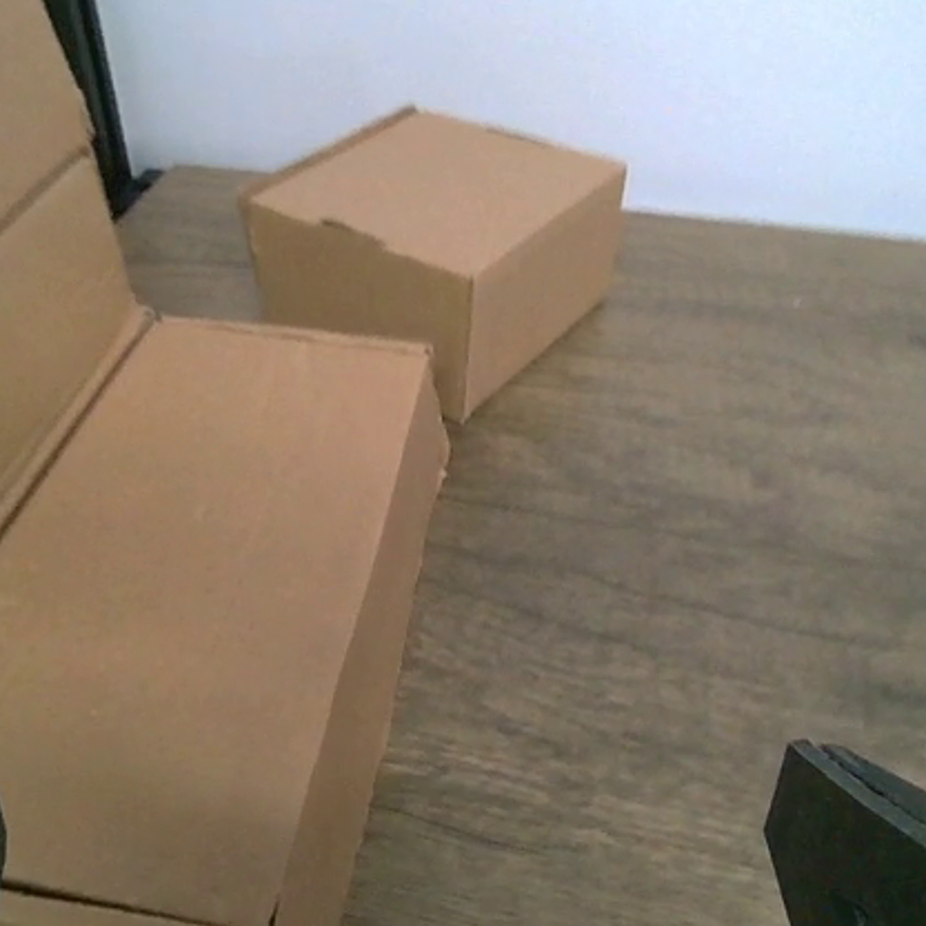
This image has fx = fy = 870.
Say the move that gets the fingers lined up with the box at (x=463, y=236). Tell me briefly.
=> About 0.028m right and 0.024m up.
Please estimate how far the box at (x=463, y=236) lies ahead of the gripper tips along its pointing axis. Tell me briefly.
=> Looks like 0.238m.
